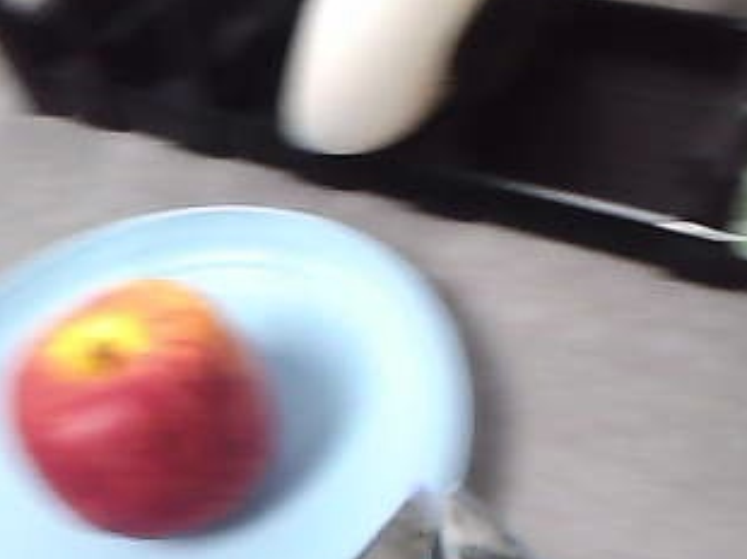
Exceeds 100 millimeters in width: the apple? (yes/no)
no
